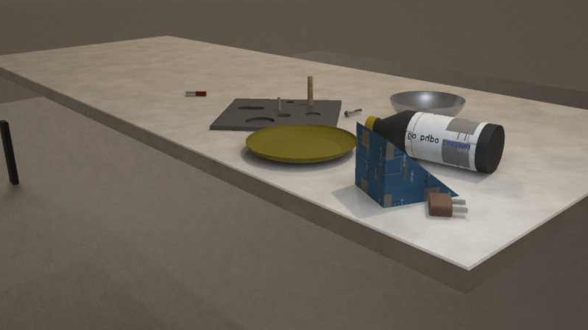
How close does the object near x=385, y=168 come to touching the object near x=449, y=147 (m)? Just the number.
0.03
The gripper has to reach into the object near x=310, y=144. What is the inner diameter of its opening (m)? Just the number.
0.17
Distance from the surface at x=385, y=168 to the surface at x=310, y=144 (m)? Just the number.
0.25
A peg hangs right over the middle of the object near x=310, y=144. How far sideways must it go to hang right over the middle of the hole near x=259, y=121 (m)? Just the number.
0.16
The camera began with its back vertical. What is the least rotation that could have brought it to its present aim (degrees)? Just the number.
20
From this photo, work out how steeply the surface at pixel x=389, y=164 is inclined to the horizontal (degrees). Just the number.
90
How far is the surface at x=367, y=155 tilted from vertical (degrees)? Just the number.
0
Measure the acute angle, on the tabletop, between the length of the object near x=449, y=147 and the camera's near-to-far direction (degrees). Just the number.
52
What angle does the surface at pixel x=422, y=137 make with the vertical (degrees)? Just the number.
14
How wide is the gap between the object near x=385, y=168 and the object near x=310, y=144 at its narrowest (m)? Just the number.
0.07
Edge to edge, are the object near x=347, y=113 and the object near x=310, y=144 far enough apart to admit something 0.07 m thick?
yes
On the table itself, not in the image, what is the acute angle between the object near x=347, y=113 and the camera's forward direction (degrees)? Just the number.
50
